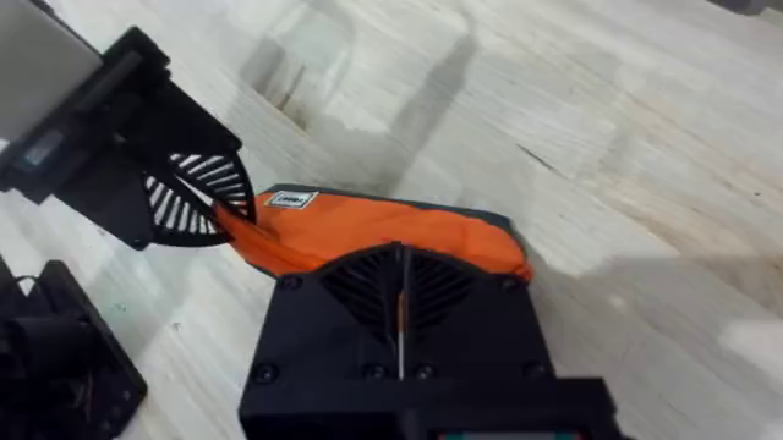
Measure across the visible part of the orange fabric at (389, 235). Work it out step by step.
Physical size ≈ 17.7 cm
Endpoints: (228, 232), (511, 238)
Apparent size = sqrt((511 - 228)^2 + (238 - 232)^2) = 283 px
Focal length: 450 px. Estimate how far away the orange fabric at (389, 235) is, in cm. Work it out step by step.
Depth = focal length * physical size / apparent size = 450 * 17.7 / 283 = 28.1 cm
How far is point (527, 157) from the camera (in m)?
0.312
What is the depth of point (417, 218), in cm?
27.9
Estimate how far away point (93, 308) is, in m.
0.467
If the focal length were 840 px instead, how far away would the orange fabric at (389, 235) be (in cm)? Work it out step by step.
Depth = focal length * physical size / apparent size = 840 * 17.7 / 283 = 52.5 cm
